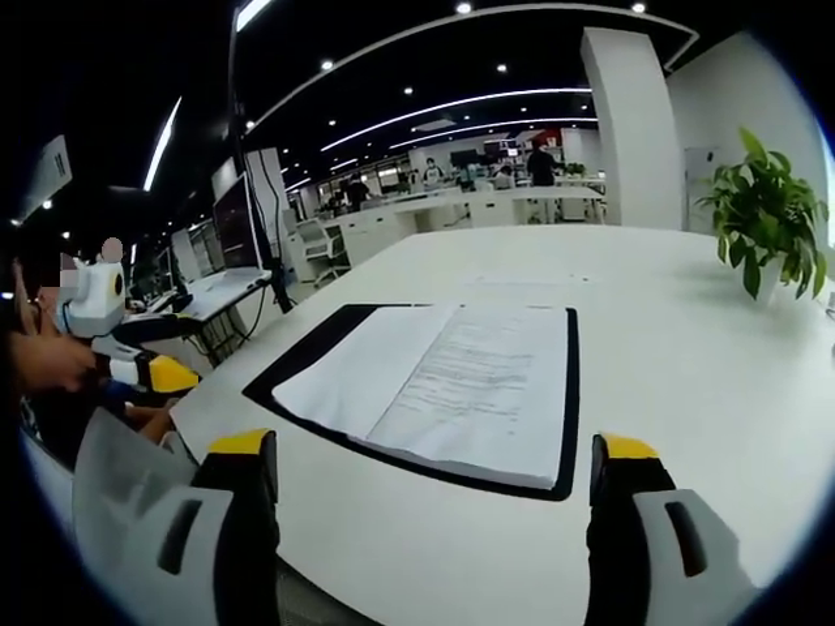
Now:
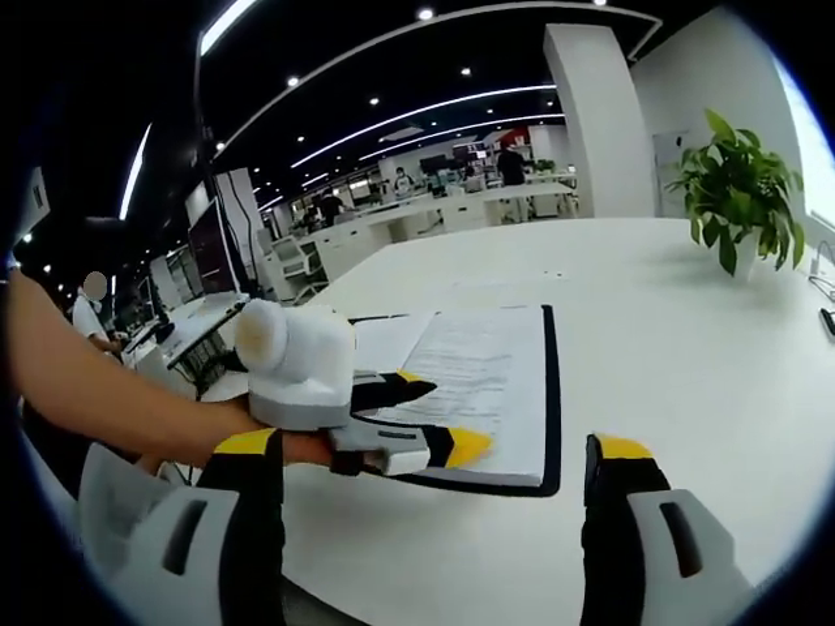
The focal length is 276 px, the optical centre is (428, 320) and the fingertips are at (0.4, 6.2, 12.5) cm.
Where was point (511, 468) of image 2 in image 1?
[525, 468]
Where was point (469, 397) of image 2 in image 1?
[488, 393]
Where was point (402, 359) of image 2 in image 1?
[423, 349]
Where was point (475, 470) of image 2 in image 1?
[489, 467]
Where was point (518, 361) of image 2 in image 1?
[539, 362]
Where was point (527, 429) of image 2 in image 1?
[544, 431]
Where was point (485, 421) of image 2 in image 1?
[503, 419]
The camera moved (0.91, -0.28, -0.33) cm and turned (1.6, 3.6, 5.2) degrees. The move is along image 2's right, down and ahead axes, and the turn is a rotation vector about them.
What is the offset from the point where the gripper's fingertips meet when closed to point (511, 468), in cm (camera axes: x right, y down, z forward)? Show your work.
In image 1: (525, 468)
Lens distortion: too large to triangulate
Depth: about 19.4 cm
Right of the camera: about 6.7 cm
Down from the camera: about 12.0 cm
Offset = (right, down, depth) - fingertips = (6.7, 12.0, 19.4) - (0.4, 6.2, 12.5) = (6.3, 5.8, 6.9) cm
Between the fingers? no
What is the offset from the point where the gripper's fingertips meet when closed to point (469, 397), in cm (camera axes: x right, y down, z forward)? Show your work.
In image 1: (488, 393)
Lens distortion: small
Without the rotation = (488, 393) rotated by (-1.6, -3.6, -5.2) degrees = (477, 395)
Disparity in x = 477 - 469 = 8 px, too small to triangulate
Depth: about 28.6 cm
Right of the camera: about 4.3 cm
Down from the camera: about 8.2 cm
Offset = (right, down, depth) - fingertips = (4.3, 8.2, 28.6) - (0.4, 6.2, 12.5) = (3.9, 2.0, 16.1) cm
Between the fingers? no
